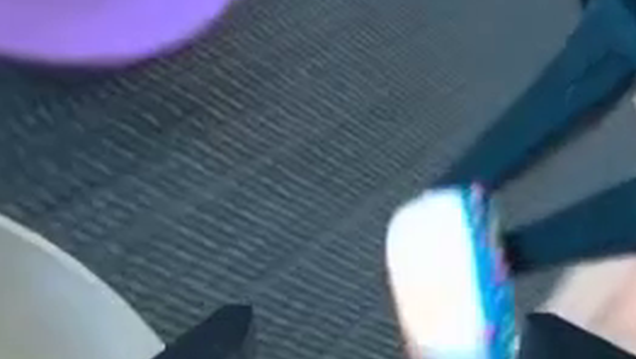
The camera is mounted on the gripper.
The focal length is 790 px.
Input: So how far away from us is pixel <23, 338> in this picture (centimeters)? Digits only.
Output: 19.5
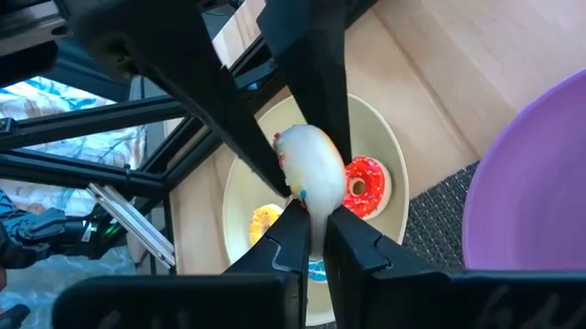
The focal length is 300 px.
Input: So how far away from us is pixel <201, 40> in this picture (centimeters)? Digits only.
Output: 8.8
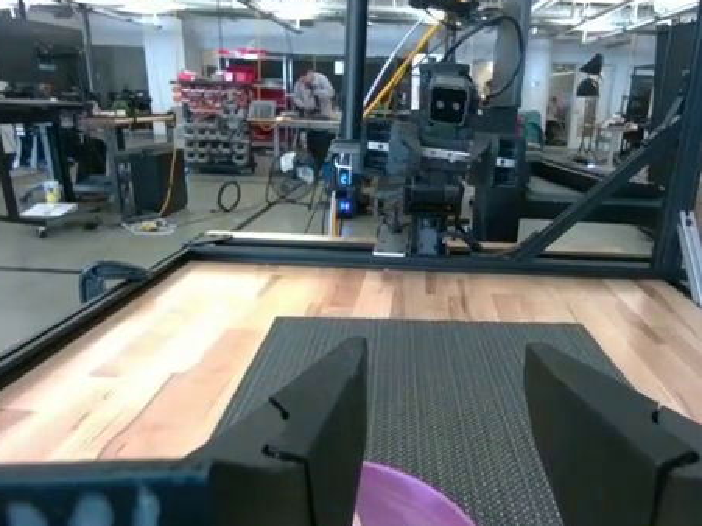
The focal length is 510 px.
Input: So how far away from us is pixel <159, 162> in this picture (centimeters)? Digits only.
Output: 387.7
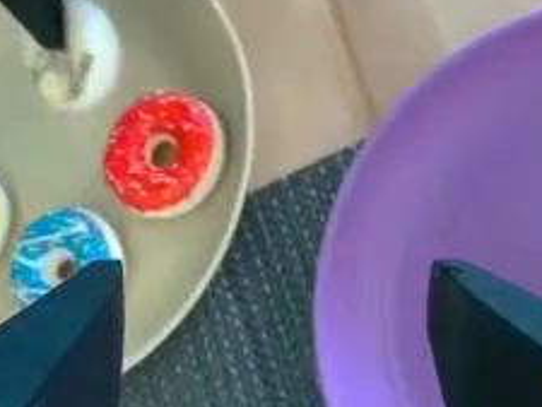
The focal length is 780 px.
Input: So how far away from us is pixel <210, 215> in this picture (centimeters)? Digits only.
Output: 29.5
